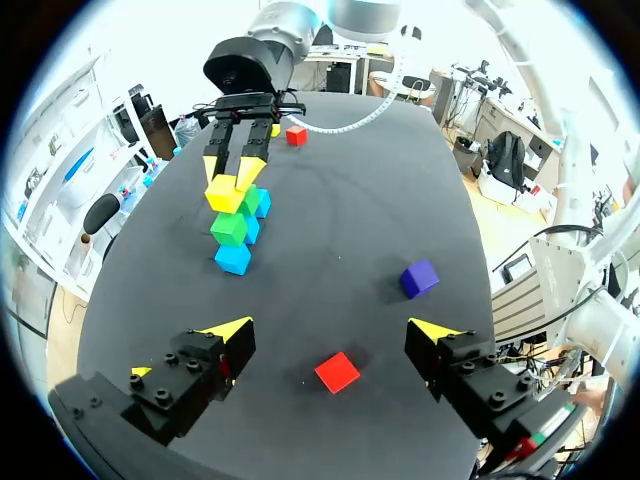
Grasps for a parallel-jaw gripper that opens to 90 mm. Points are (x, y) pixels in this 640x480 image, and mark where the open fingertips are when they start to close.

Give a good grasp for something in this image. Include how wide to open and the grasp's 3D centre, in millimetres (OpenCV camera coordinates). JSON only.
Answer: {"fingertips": [[314, 385], [357, 356]], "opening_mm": 53, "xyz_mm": [6, 126, 181]}

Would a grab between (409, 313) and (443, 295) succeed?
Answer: No

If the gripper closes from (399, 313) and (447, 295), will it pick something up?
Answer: No

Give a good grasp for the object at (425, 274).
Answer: [[390, 289], [438, 275]]

